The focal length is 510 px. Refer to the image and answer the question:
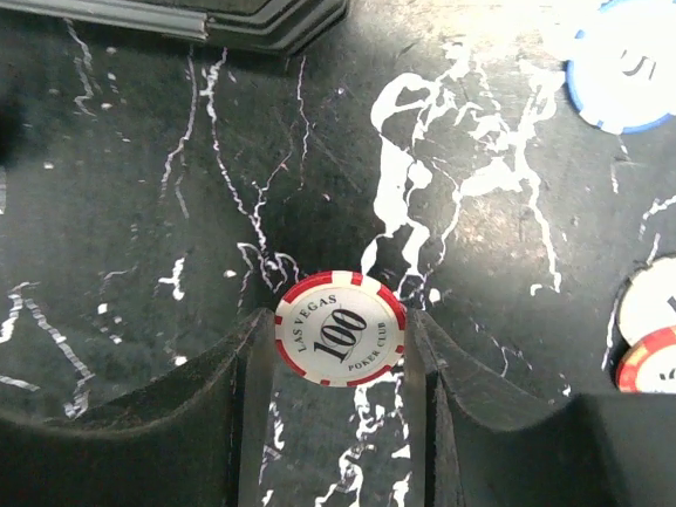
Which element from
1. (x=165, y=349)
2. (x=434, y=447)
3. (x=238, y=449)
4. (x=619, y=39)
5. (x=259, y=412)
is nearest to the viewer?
(x=434, y=447)

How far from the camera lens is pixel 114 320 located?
0.19 metres

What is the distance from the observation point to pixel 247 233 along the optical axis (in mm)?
175

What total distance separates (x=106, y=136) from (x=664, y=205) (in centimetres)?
18.3

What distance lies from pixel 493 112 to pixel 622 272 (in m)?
0.07

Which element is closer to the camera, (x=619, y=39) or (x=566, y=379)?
(x=619, y=39)

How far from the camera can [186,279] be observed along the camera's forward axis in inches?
7.18

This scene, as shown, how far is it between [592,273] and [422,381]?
0.11 m

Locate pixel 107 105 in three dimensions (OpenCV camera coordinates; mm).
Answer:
(-72, -46, 163)

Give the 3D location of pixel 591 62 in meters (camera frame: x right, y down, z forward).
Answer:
(0.075, -0.056, 0.146)

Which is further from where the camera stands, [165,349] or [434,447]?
[165,349]

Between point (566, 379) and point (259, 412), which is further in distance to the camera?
point (566, 379)

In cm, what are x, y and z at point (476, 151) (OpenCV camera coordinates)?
(4.4, -3.2, 15.9)

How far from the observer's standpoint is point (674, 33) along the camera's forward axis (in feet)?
0.47

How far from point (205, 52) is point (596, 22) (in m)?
0.12

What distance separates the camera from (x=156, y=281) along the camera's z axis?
0.18m

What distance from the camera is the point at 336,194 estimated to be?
168 mm

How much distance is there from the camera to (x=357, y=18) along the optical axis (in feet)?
0.49

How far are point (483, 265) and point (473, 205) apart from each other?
0.072 ft

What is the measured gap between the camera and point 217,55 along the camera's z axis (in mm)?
155

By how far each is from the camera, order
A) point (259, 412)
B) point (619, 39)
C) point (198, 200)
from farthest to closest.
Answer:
point (198, 200) > point (619, 39) > point (259, 412)

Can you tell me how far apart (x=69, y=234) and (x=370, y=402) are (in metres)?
0.12

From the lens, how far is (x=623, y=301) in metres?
0.17
